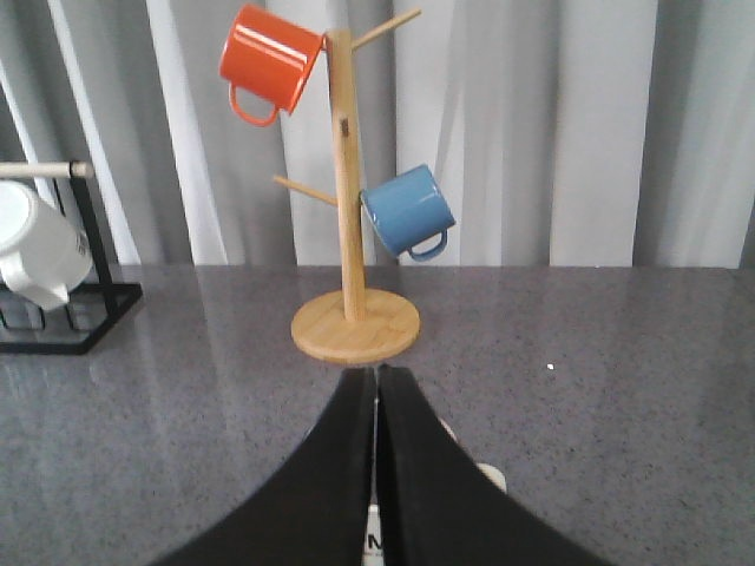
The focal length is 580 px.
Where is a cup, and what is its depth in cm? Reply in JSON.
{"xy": [407, 209], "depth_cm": 51.3}
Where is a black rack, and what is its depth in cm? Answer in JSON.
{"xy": [100, 301], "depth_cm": 65.9}
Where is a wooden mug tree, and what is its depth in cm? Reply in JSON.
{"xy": [352, 324], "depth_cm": 58.3}
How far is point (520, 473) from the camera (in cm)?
41.5
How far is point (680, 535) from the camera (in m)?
0.364
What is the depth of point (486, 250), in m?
0.717
